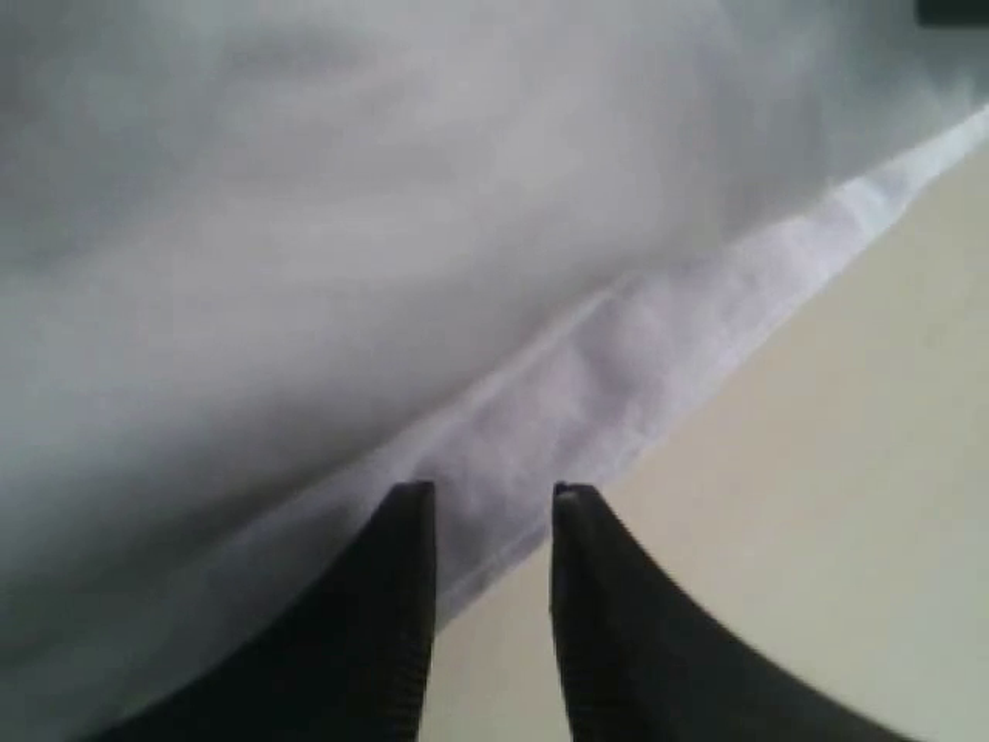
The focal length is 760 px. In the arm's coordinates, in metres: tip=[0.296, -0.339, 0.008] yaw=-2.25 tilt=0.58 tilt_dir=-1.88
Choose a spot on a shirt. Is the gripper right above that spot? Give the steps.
Shirt: at (465, 234)
Where the gripper would land: (436, 494)
Gap right in the image ≈ 0.007 m
Gap up in the image ≈ 0.047 m
Image right, in the arm's axes = (cos(yaw), sin(yaw)) = (cos(-2.25), sin(-2.25)) = (-0.628, -0.778)
Image up, in the arm's axes = (-sin(yaw), cos(yaw)) = (0.778, -0.628)
Move = gap right × image right + gap up × image up = 0.007 × (-0.628, -0.778) + 0.047 × (0.778, -0.628) = (0.032, -0.035) m
Goal = tip + move = (0.296, -0.339) + (0.032, -0.035) = (0.328, -0.374) m
Length of the move = √(0.032² + (-0.035)²) = 0.047 m
Lined up (within 0.02 m)? 0.047 ≥ 0.02, so no
